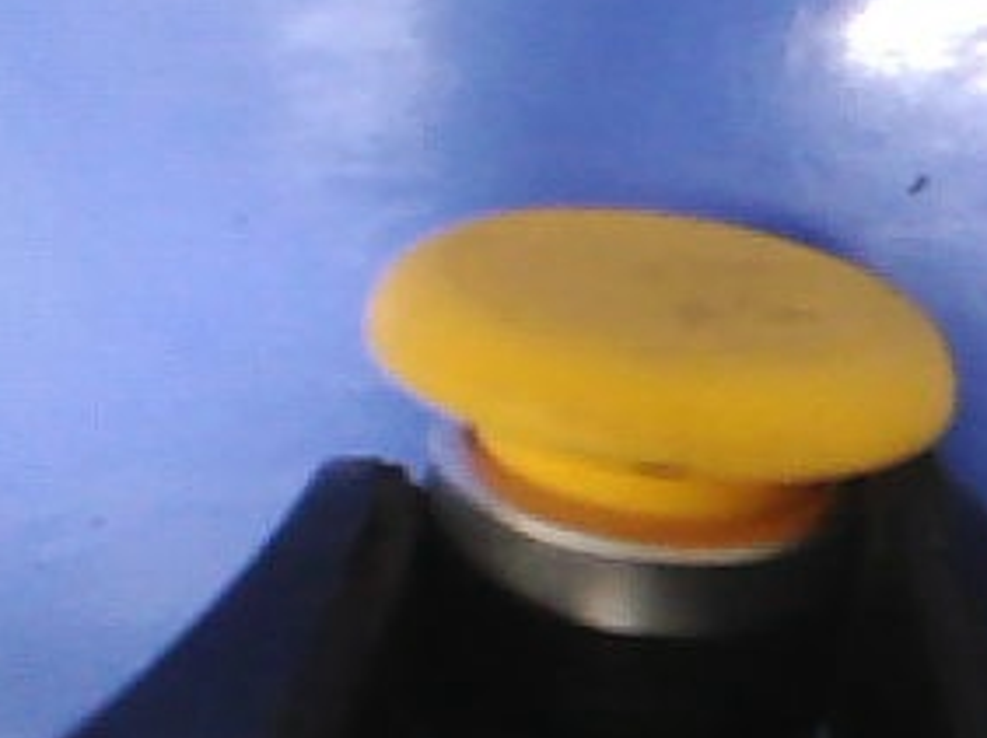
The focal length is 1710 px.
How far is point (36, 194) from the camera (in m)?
0.14
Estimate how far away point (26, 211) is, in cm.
14.0
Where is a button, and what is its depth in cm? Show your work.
Position in the image: (659, 386)
Edge pixels: (370, 322), (942, 426)
Apparent size = √((942 − 370)² + (426 − 322)²) = 581 px
Real size ≈ 4.0 cm
Distance = focal length × real size ÷ apparent size = 1710 × 4.0 ÷ 581 = 11.8 cm
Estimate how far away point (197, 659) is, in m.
0.09
